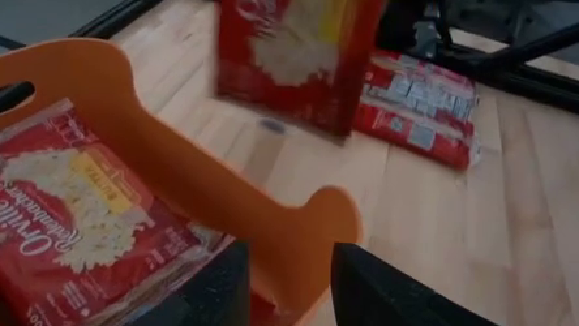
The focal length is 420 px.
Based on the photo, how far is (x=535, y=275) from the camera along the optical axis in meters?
0.400

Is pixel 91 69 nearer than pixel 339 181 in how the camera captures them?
Yes

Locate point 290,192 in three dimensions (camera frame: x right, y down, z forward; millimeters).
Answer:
(0, 29, 412)

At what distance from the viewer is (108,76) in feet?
1.105

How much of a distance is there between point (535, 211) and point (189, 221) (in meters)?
0.369

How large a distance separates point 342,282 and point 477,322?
0.110 feet

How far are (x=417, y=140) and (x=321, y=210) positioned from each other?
269 mm

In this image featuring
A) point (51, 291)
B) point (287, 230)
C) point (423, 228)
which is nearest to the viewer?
point (51, 291)

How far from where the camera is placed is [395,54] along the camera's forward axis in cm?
64.9

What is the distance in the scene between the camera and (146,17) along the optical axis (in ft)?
2.036

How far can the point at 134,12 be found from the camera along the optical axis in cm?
60.3

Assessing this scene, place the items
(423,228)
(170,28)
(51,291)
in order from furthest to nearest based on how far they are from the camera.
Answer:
(170,28) → (423,228) → (51,291)

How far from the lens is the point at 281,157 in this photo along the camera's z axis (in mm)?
450

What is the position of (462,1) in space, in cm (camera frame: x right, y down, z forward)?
(123.1, -115.0, 318.5)

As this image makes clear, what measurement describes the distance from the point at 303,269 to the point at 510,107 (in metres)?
0.477

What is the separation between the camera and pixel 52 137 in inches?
11.67

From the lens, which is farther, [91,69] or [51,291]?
[91,69]

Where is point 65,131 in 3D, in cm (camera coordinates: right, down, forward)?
(-16.5, -2.4, 30.2)

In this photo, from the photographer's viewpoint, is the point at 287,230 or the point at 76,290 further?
the point at 287,230

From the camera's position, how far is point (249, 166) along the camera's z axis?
0.430m

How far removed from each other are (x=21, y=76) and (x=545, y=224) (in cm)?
50.9

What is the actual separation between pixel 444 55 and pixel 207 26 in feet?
1.174

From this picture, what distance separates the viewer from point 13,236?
23.8 centimetres
